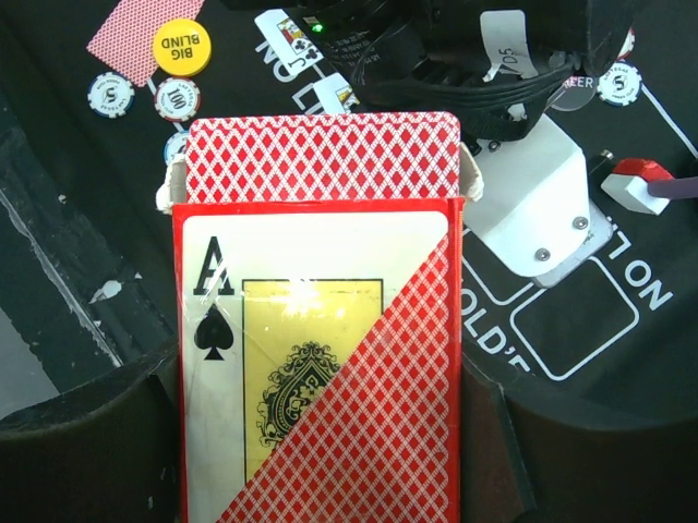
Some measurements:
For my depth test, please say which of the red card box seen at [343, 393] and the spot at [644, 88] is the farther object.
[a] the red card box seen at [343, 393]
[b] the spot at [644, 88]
[b]
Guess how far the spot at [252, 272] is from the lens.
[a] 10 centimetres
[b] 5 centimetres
[a]
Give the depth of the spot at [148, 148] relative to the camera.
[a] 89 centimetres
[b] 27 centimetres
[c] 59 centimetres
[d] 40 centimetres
[d]
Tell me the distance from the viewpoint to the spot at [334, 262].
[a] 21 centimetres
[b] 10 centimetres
[b]
